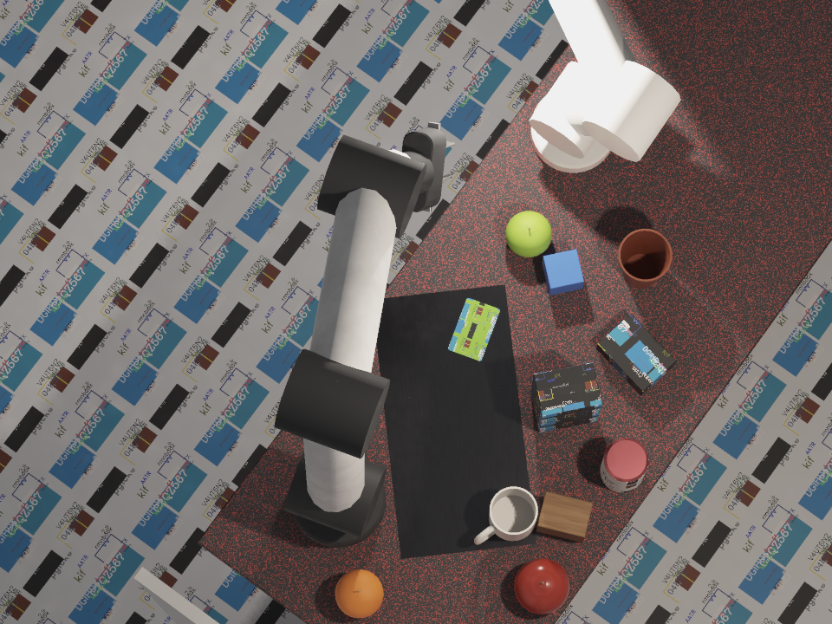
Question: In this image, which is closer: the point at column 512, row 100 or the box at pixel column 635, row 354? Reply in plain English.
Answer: The box at pixel column 635, row 354 is nearer the lens.

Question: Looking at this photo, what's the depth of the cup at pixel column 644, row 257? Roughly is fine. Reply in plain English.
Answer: Close to 4.7 m.

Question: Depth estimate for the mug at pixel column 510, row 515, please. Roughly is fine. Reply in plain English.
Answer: Roughly 4.6 m from the viewpoint.

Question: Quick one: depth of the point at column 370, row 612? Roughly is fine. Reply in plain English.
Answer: Somewhere near 4.6 m.

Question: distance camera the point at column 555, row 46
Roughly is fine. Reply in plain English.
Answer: Roughly 5.4 m from the viewpoint.

